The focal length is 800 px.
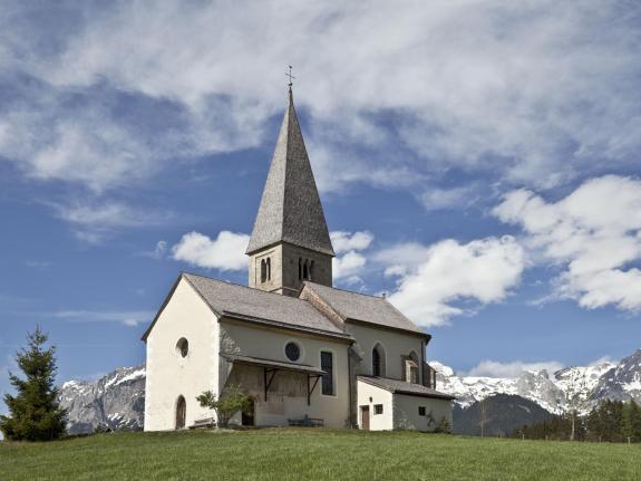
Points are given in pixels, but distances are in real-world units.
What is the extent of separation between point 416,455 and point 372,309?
35807 millimetres

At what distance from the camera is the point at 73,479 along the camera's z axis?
23754 millimetres

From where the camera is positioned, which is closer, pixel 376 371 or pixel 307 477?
pixel 307 477

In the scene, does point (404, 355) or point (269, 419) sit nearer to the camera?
point (269, 419)

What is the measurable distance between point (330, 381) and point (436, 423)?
28.2 ft

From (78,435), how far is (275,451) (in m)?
18.1

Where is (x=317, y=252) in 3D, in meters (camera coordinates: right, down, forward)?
(-0.30, 1.10, 71.63)

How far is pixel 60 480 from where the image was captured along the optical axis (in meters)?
23.7

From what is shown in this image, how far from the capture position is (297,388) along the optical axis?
165 feet

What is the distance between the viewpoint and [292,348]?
51.9 m

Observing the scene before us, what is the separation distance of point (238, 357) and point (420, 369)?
68.3 ft

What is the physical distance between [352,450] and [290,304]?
2864cm

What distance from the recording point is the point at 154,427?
165 ft

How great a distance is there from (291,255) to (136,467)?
4439 cm

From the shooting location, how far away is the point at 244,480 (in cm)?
2206

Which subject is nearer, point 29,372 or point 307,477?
point 307,477

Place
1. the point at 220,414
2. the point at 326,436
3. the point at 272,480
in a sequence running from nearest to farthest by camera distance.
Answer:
the point at 272,480 → the point at 326,436 → the point at 220,414

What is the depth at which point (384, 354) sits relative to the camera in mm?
59759

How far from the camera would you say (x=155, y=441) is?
3616 cm

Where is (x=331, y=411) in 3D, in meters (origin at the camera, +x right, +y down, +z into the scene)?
(0.73, 11.20, 52.72)

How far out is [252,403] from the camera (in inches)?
1871

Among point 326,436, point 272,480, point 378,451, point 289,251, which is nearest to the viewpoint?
point 272,480

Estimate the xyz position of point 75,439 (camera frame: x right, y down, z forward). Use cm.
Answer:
(-1243, 1006, 4078)
